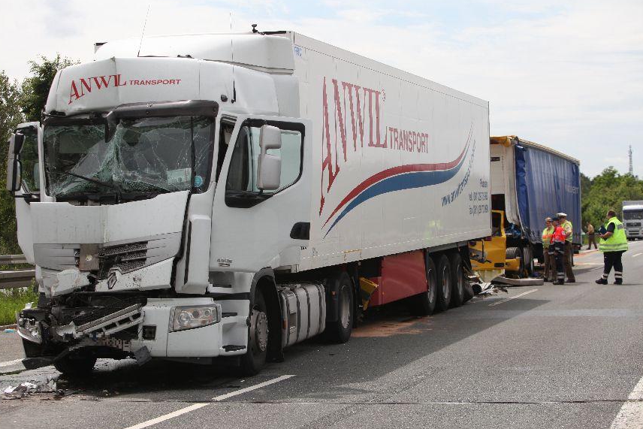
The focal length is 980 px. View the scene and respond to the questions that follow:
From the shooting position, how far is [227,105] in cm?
1000

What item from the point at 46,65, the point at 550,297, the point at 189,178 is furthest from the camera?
the point at 46,65

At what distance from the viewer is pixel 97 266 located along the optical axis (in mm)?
9486

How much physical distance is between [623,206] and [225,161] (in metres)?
72.6

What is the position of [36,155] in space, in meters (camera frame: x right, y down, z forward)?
(-2.97, -0.61, 10.18)

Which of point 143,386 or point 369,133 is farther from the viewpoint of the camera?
point 369,133

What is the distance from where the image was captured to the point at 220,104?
9918 millimetres

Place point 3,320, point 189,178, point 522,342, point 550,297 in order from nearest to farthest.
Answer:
point 189,178
point 522,342
point 3,320
point 550,297

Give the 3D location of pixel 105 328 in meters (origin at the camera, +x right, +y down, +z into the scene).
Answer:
(-2.08, 1.10, 9.42)

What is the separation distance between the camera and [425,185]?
16621 millimetres

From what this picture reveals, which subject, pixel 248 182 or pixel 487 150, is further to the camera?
pixel 487 150

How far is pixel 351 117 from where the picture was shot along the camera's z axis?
43.7 ft

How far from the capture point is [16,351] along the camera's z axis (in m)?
12.6

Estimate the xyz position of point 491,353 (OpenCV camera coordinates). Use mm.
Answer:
(2053, 1677, 11838)

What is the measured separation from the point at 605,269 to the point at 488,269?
3.46 metres

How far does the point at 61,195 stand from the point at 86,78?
48.7 inches

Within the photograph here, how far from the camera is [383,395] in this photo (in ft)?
29.5

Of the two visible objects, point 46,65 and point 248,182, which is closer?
point 248,182

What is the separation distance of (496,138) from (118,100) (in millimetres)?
17991

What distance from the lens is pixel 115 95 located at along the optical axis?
9888 mm

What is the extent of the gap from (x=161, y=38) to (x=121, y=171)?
7.48 ft

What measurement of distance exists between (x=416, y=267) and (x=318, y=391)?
757 cm

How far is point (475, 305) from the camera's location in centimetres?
1969
